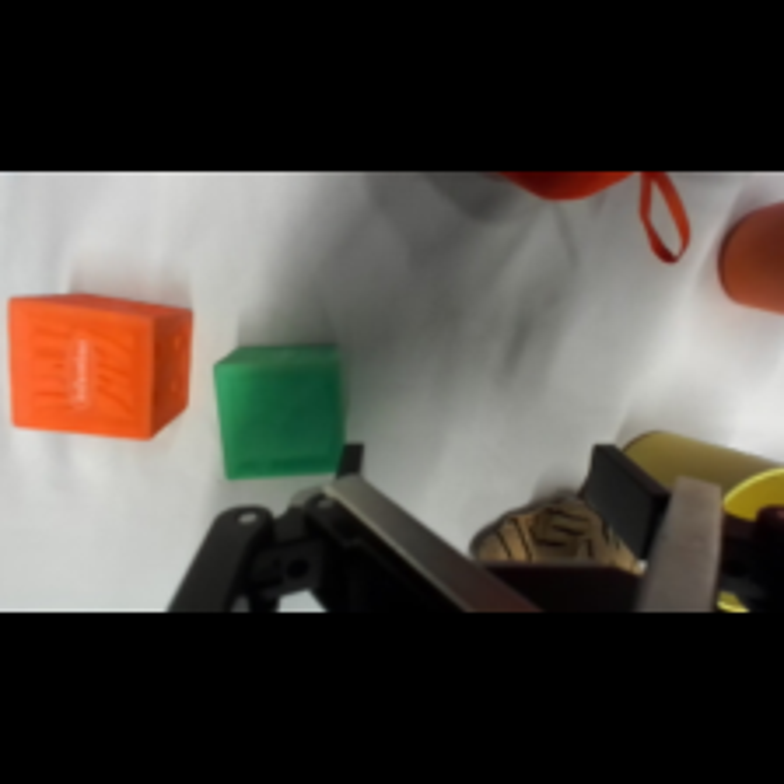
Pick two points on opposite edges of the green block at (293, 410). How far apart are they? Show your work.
True span ≈ 5.3 cm
Endpoints: (220, 415), (339, 407)
Span in the image = √((339 − 220)² + (415 − 407)²) = 119 px
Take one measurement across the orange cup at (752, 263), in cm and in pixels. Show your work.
True span ≈ 5.0 cm
Endpoints: (752, 215), (752, 306)
Span in the image = 306 − 215 = 91 px
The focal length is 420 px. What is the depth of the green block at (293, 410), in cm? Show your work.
Depth = focal length × true span / span in the image = 420 × 5.3 / 119 = 18.7 cm
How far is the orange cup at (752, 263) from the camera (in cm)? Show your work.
Depth = focal length × true span / span in the image = 420 × 5.0 / 91 = 23.1 cm
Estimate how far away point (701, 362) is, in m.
0.270
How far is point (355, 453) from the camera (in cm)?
13.4
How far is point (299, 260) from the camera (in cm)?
22.6
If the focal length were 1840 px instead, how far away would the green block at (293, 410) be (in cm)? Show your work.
Depth = focal length × true span / span in the image = 1840 × 5.3 / 119 = 81.9 cm
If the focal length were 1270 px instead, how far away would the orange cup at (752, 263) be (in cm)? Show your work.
Depth = focal length × true span / span in the image = 1270 × 5.0 / 91 = 69.8 cm
